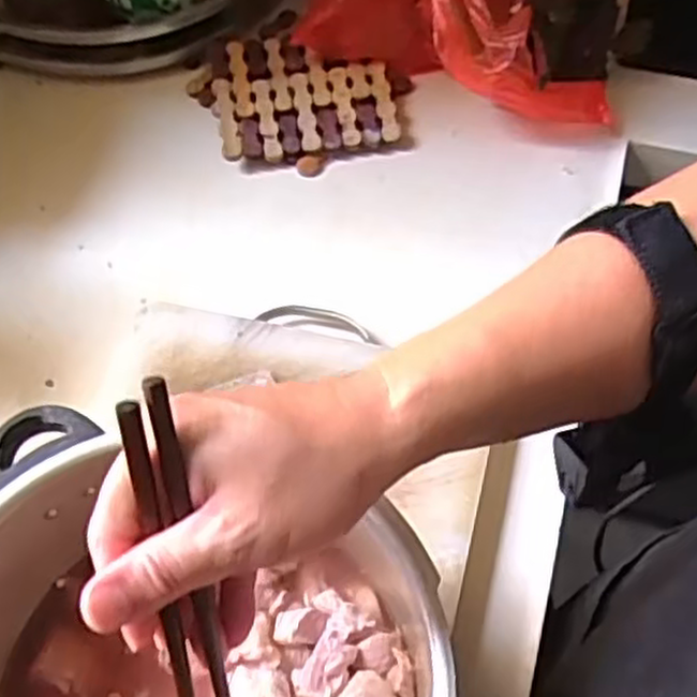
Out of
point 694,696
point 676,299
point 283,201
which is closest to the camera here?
point 694,696

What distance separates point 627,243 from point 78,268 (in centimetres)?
47.7

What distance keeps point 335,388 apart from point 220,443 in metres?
0.047

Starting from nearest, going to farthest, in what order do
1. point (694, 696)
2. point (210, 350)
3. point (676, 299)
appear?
point (694, 696) < point (676, 299) < point (210, 350)

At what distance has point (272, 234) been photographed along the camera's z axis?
0.697 meters

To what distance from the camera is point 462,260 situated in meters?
0.712

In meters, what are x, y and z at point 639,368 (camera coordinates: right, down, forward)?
(0.113, 0.010, 0.321)

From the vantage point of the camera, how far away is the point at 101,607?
258 millimetres

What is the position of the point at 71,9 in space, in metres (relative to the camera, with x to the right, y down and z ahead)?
(-0.239, -0.284, 0.739)

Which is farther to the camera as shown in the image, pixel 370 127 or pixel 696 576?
pixel 370 127

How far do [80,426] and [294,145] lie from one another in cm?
39.0

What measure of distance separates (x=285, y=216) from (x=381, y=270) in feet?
0.303

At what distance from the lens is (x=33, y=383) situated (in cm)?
61.2

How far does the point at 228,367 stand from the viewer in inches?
23.18

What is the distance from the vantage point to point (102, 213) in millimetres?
697

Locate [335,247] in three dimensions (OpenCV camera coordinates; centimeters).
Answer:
(-1.3, -8.1, 70.3)

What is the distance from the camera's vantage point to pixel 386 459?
0.285 metres

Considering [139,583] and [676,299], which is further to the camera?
[676,299]

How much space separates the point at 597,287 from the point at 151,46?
57.8 centimetres

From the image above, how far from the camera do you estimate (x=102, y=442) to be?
380mm

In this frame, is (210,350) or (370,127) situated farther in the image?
(370,127)

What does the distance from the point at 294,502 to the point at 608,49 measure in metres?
0.612

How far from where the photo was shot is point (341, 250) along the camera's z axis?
70.4 centimetres
